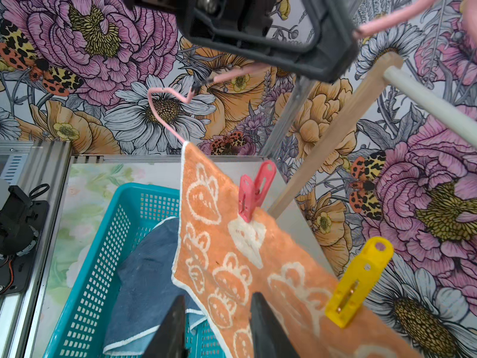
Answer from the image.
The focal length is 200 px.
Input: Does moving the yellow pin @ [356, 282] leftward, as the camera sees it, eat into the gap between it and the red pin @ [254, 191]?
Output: Yes
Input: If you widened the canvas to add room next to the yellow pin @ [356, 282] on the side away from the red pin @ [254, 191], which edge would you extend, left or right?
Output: Right
